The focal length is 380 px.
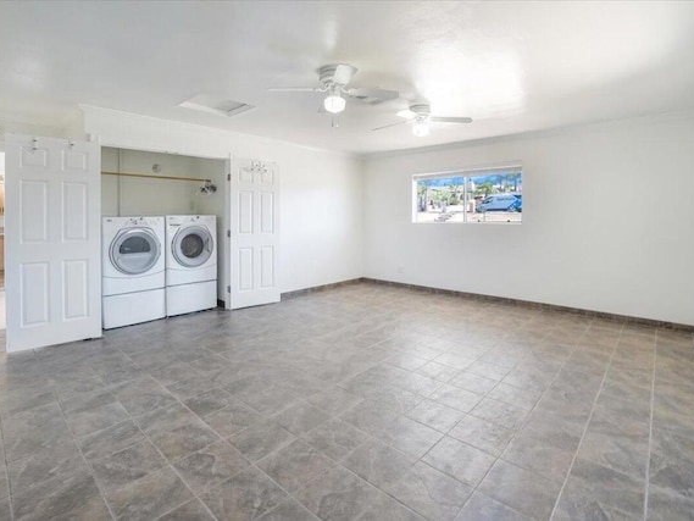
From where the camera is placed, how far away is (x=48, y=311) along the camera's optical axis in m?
3.90

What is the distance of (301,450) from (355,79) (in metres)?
2.91

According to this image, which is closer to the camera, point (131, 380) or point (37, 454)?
point (37, 454)

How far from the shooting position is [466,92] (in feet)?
12.1

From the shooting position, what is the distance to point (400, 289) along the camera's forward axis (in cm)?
703

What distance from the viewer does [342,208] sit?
23.9 ft

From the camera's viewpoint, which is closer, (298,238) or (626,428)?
(626,428)

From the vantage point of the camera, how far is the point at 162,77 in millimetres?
3310

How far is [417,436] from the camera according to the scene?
91.8 inches

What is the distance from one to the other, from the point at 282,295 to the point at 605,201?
4777 mm

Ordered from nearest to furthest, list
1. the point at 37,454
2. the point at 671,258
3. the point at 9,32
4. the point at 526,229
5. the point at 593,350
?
1. the point at 37,454
2. the point at 9,32
3. the point at 593,350
4. the point at 671,258
5. the point at 526,229

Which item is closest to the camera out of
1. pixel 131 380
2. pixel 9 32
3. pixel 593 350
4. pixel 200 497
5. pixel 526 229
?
pixel 200 497

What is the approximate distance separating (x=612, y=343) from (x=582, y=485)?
8.87ft

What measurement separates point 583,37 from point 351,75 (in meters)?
1.61

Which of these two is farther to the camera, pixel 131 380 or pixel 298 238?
pixel 298 238

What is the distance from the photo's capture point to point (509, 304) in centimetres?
582

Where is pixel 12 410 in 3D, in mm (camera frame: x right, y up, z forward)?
(-2287, -1027, 2627)

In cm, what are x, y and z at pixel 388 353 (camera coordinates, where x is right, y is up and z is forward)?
(41, -91, 378)

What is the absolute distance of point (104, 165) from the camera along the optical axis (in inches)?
201

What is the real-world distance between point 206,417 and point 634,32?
376 centimetres

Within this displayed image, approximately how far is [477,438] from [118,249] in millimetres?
4350

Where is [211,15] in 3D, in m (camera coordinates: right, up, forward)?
(-0.82, 1.48, 2.32)

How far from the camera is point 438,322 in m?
4.86
